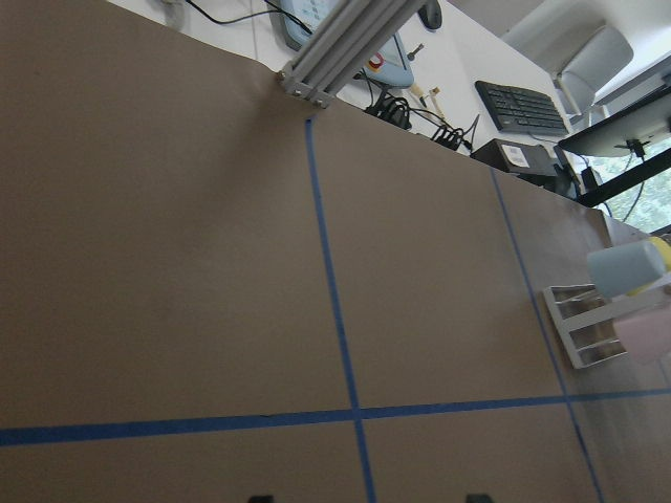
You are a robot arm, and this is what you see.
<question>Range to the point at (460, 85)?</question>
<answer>117.4 cm</answer>
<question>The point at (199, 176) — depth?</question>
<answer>46.0 cm</answer>
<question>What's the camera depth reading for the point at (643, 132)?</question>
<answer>107.1 cm</answer>
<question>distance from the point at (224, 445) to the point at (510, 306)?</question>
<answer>47.8 cm</answer>
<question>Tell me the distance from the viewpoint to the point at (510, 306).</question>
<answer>70.5 cm</answer>
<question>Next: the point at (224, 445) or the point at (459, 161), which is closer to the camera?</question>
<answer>the point at (224, 445)</answer>
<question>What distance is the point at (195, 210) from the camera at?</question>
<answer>44.3 cm</answer>
